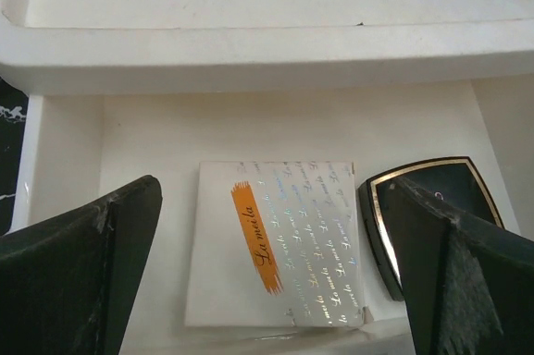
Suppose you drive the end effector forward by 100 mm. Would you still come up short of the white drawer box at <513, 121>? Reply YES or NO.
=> NO
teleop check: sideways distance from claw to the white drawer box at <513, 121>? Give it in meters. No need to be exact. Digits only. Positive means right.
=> 0.13
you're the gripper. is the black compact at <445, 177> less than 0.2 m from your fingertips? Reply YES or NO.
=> YES
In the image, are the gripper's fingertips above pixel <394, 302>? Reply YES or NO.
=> YES
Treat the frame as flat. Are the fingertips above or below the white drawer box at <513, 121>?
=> below
